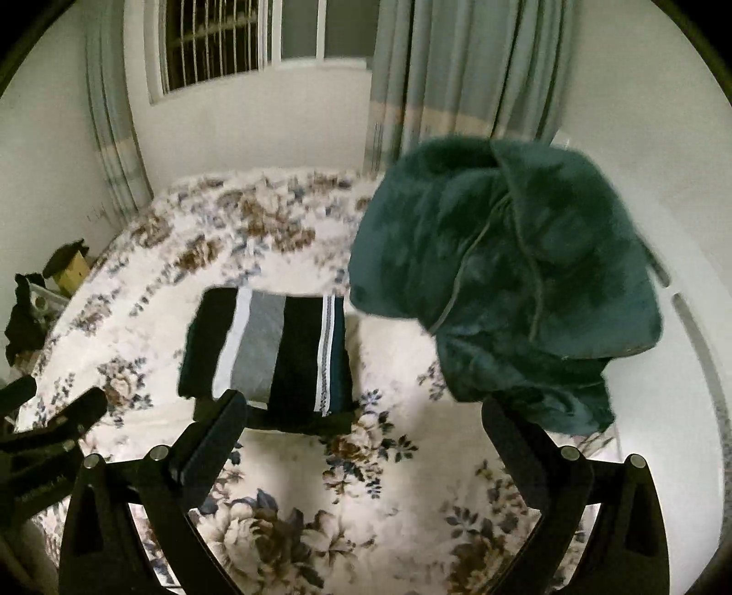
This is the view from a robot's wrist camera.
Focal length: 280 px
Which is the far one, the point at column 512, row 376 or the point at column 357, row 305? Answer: The point at column 357, row 305.
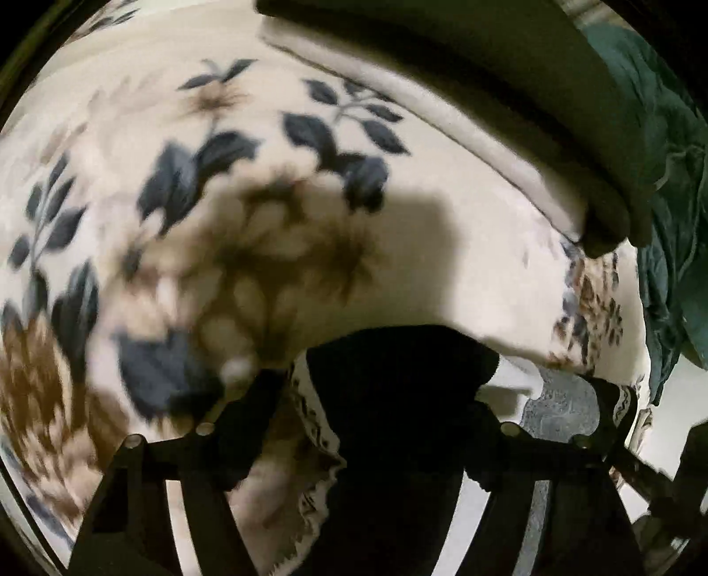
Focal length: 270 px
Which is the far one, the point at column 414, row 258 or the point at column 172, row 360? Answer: The point at column 414, row 258.
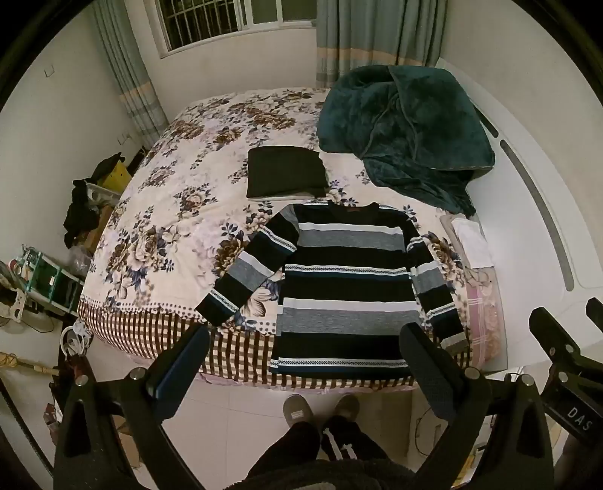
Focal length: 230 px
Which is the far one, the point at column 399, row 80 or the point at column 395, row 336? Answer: The point at column 399, row 80.
